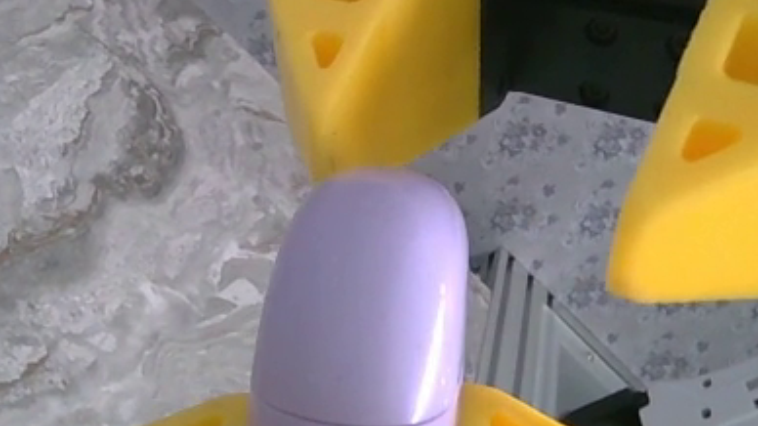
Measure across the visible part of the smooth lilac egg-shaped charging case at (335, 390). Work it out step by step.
True span ≈ 1.9 cm
Edges: (253, 384), (458, 399)
Span in pixels = √((458 − 253)² + (399 − 384)²) = 206 px
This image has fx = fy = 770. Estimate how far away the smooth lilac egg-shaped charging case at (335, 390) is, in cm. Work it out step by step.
Depth = focal length × true span ÷ span in pixels = 770 × 1.9 ÷ 206 = 7.1 cm
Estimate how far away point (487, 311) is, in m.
0.69
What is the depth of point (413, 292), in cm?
7.0
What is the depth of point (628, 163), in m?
0.71
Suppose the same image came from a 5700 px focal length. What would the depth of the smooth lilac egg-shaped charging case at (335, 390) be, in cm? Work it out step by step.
Depth = focal length × true span ÷ span in pixels = 5700 × 1.9 ÷ 206 = 52.6 cm
